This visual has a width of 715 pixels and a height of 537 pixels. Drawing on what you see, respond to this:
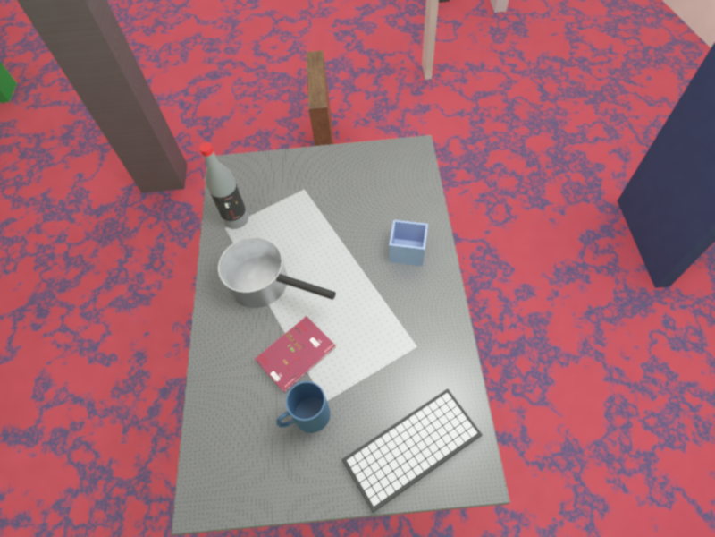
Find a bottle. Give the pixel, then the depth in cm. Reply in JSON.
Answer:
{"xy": [223, 190], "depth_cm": 136.5}

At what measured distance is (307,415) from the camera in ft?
3.984

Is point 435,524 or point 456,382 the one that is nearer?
point 456,382

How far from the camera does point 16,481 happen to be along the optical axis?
2.080 metres

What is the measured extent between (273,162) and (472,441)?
1033mm

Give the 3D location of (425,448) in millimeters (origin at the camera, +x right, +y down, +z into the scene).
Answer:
(155, 409, 1155)

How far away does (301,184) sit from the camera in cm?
159.2

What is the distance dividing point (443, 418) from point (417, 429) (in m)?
0.066

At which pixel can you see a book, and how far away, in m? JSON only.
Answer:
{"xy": [295, 353], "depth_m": 1.289}

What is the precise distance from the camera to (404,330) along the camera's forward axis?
1319mm

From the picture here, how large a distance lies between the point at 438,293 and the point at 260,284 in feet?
1.601

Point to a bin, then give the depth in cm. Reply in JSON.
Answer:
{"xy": [408, 238], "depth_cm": 145.2}

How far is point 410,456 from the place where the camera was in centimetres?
114.5

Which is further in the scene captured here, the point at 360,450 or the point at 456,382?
the point at 456,382

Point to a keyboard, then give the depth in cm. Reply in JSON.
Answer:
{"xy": [410, 449], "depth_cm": 115.3}

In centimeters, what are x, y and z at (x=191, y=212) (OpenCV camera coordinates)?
(-89.7, -30.2, 275.3)

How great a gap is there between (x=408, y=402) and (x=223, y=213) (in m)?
0.731

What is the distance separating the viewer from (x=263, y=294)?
4.325 ft

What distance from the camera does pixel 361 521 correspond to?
1.941 m

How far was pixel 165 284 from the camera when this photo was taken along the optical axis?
2529 millimetres

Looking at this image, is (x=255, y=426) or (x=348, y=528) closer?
(x=255, y=426)
